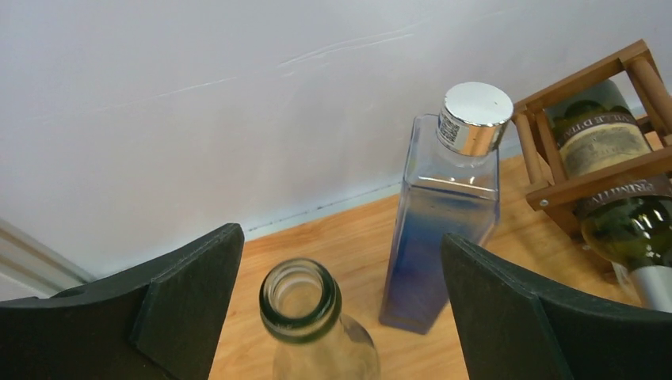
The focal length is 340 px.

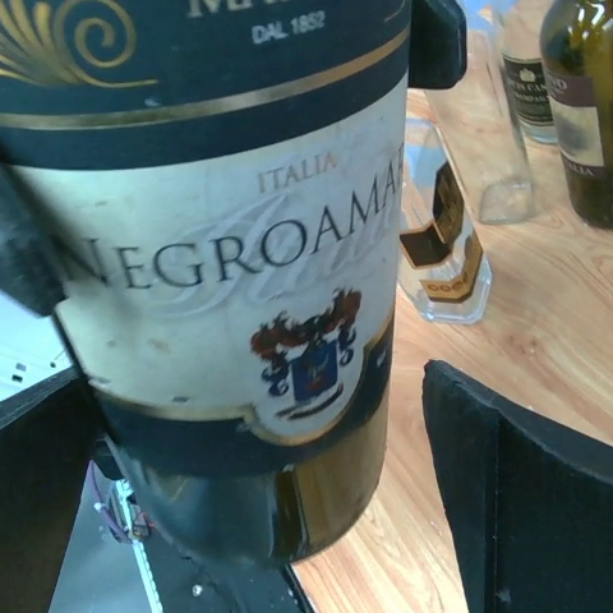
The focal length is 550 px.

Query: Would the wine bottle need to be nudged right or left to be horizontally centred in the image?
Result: right
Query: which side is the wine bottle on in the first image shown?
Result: right
